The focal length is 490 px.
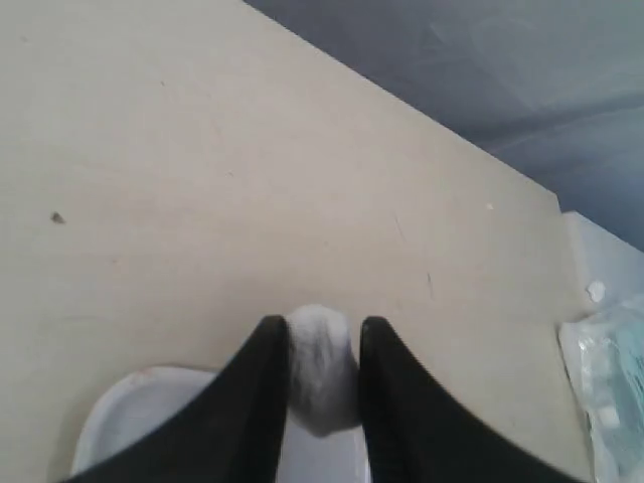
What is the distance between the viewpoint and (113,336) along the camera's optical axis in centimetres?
21.9

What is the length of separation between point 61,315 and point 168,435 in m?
0.16

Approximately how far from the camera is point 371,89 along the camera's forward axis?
0.45 meters

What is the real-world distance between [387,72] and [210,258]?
45.1 cm

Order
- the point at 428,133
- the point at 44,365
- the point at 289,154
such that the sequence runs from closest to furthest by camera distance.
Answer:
the point at 44,365 < the point at 289,154 < the point at 428,133

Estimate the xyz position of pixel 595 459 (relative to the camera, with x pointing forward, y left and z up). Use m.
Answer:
(0.597, -0.328, -0.287)

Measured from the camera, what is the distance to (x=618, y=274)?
0.91 m

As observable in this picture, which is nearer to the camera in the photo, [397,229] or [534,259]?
[397,229]

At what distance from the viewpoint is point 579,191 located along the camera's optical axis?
104.6 centimetres

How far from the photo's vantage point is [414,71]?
641mm

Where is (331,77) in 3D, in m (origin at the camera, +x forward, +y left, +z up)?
(0.407, -0.009, 0.116)

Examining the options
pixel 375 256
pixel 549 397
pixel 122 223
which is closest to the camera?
pixel 122 223

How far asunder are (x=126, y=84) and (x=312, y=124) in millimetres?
146

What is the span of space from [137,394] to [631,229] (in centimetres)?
139.7

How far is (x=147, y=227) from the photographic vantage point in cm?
24.5

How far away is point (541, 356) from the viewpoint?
1.914ft

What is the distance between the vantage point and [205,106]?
0.29 m

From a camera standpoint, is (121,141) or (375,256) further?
(375,256)

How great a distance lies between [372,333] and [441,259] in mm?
375

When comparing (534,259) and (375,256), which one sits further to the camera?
(534,259)

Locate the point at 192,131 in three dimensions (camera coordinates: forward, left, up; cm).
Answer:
(28.3, 7.3, 5.0)

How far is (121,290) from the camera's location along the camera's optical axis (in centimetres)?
22.7

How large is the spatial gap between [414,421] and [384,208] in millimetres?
346
